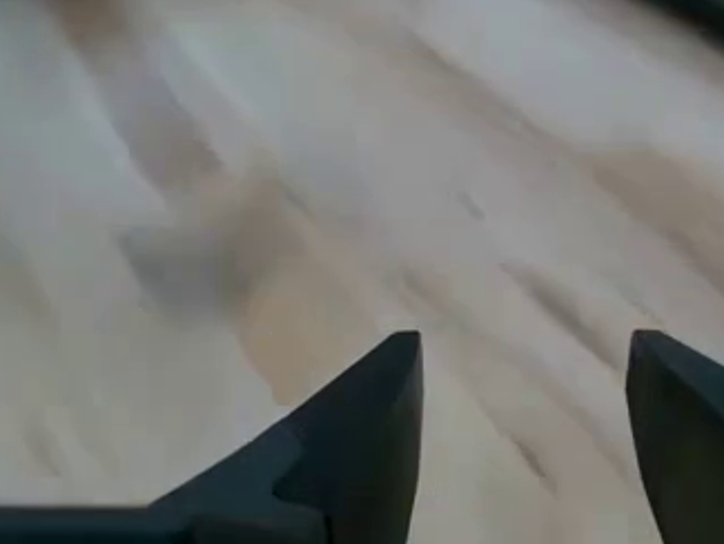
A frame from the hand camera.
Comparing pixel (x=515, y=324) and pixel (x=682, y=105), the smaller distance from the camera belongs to pixel (x=515, y=324).
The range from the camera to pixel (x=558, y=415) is 19 centimetres.
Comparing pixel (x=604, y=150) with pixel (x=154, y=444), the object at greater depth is pixel (x=604, y=150).
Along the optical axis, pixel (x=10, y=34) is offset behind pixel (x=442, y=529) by 21 centimetres.
